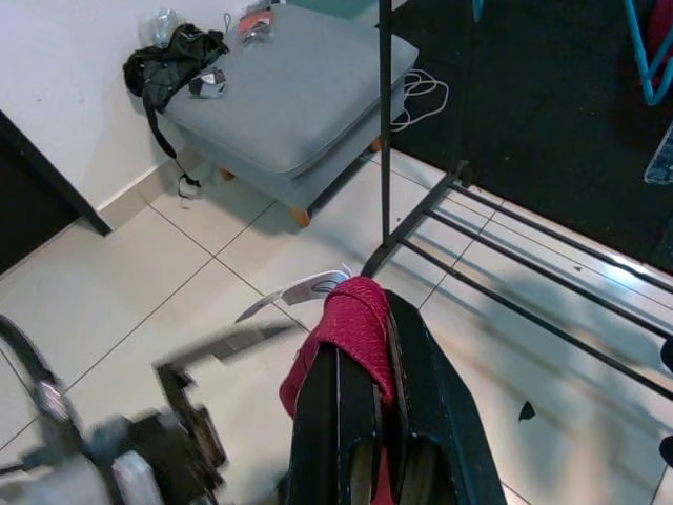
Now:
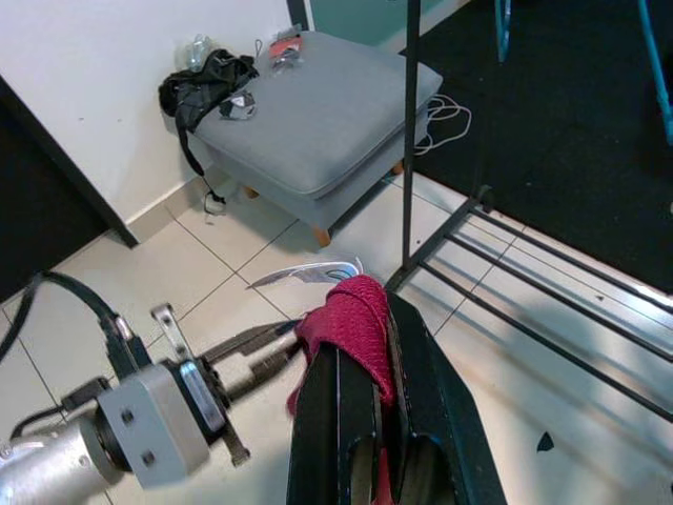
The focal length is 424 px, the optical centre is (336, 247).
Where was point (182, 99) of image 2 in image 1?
[149, 77]
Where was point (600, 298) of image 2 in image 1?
[578, 268]
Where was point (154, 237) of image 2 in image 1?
[127, 223]
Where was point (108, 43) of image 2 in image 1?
[64, 18]
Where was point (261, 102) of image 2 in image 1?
[232, 79]
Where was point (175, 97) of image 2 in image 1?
[141, 75]
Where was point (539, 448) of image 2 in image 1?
[521, 417]
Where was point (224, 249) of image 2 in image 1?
[201, 234]
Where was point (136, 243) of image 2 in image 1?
[109, 230]
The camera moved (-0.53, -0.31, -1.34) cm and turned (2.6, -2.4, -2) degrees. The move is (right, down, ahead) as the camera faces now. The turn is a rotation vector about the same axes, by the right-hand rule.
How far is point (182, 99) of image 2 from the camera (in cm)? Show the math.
Match in image 1: (149, 77)
Lens distortion: small
Without the rotation = (149, 77) rotated by (-2.6, 2.4, 2) degrees = (178, 96)
Shift in x = 178 − 182 = -4 px, too small to triangulate
Depth by eye ≈ 104.1 cm
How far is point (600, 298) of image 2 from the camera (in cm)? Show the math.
Match in image 1: (578, 268)
Lens distortion: small
Without the rotation = (578, 268) rotated by (-2.6, 2.4, 2) degrees = (602, 297)
Shift in x = 602 − 600 = 2 px, too small to triangulate
Depth by eye ≈ 97.5 cm
